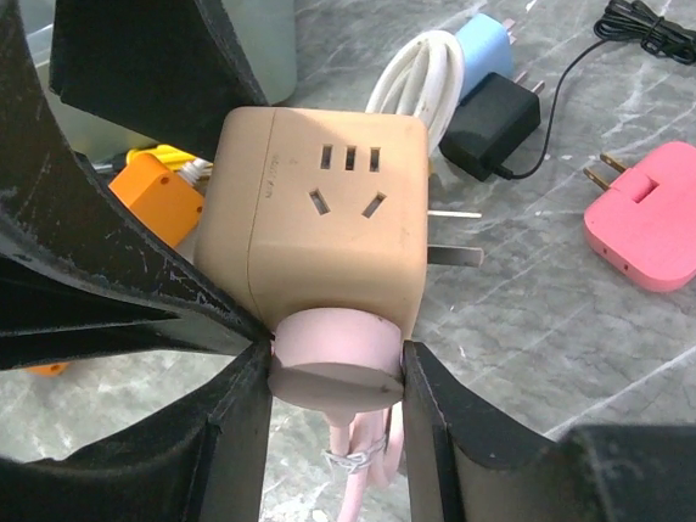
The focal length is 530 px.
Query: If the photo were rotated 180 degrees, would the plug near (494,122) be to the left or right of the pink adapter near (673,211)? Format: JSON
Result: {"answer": "right"}
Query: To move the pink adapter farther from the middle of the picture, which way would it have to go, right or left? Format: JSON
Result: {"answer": "right"}
